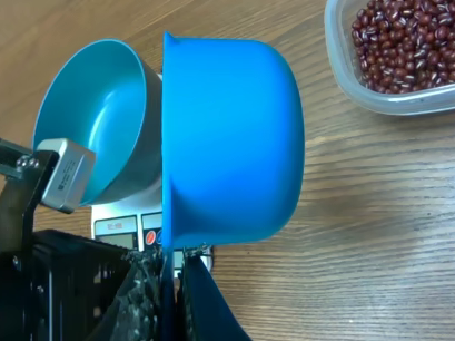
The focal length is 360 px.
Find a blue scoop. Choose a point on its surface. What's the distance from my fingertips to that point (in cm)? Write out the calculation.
Where the fingertips would meet: pixel (178, 271), depth ≈ 9.5 cm
Blue scoop: pixel (233, 116), depth ≈ 9.1 cm
Forward = object depth - fingertip depth = 9.1 - 9.5 = -0.4 cm
Right of the fingertips ≈ 1.4 cm
Down from the fingertips ≈ -4.0 cm
Straight-line distance = √(forward² + right² + down²) = √((-0.4)² + 1.4² + (-4.0)²) = 4.3 cm
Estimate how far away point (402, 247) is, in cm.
25.0
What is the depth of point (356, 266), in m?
0.26
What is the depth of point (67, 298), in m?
0.19
